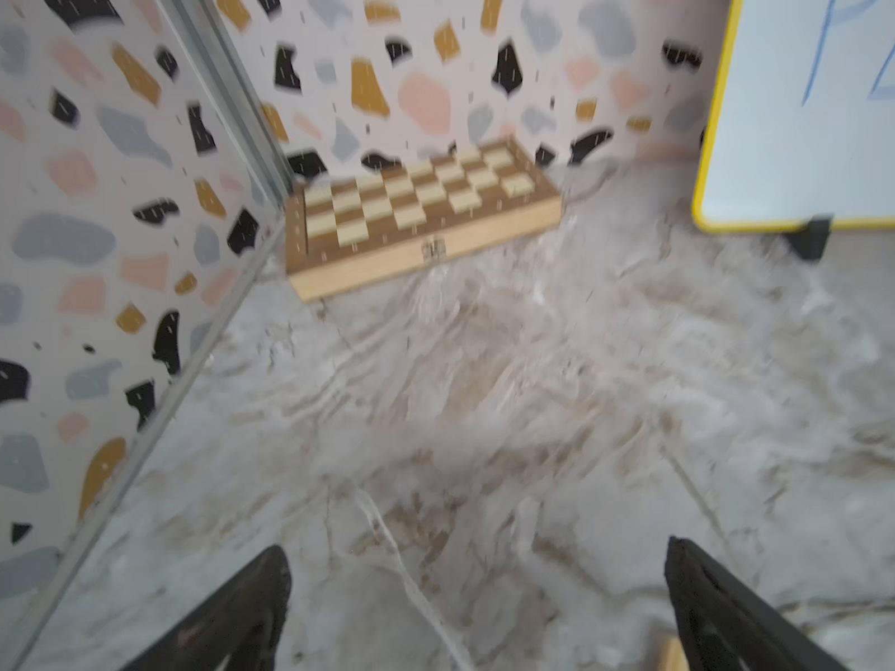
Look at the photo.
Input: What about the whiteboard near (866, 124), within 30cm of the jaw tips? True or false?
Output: false
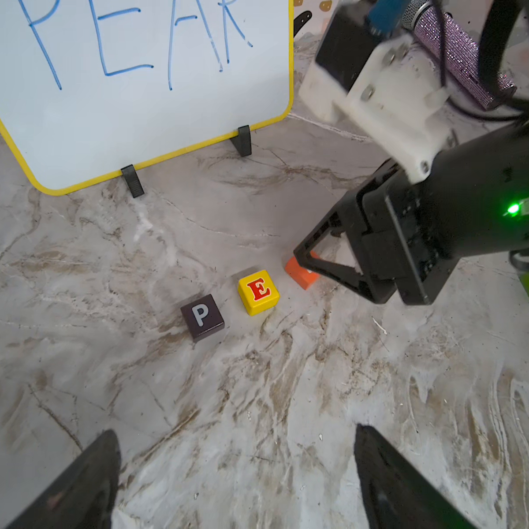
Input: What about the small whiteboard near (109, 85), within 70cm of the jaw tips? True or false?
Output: true
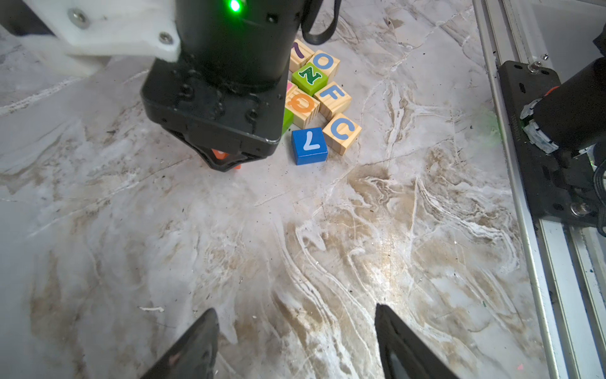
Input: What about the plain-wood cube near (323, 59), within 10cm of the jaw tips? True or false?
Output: false
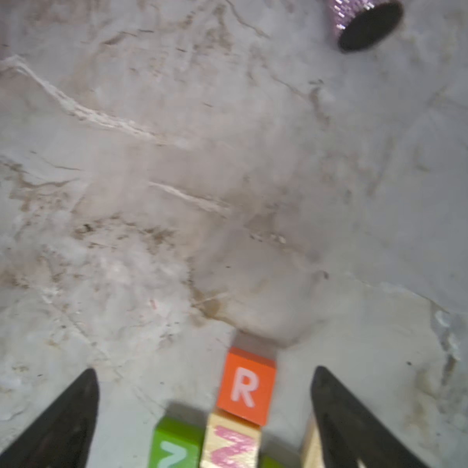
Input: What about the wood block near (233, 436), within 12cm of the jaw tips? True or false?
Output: true
